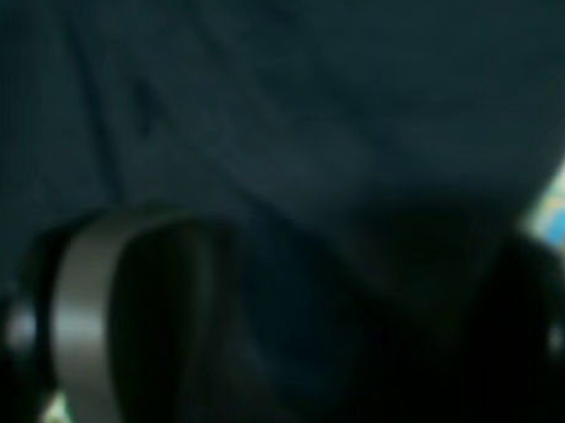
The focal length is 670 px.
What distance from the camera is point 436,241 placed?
0.105 m

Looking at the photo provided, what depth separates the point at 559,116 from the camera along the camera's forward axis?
3.82 inches

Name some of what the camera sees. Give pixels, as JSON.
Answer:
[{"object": "sleeve cloth", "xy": [134, 44]}]

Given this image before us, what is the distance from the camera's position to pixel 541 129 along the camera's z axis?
0.323 ft

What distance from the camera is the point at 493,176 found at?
10.2cm
